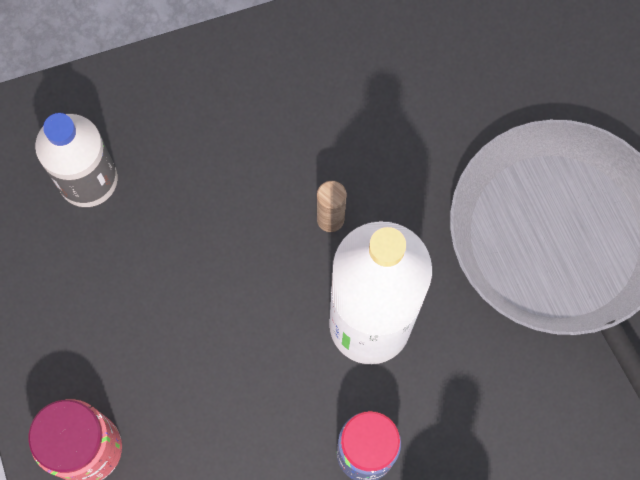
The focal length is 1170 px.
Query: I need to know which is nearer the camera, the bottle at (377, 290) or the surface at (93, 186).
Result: bottle at (377, 290)
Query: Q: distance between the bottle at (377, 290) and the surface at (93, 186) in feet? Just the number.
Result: 1.3
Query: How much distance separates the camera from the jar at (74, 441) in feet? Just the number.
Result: 3.6
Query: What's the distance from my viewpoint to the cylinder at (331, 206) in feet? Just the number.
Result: 3.9
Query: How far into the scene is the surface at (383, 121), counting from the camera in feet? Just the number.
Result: 4.3
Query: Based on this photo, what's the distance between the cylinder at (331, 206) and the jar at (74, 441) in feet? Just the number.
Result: 1.1
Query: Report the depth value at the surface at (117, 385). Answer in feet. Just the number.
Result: 4.1
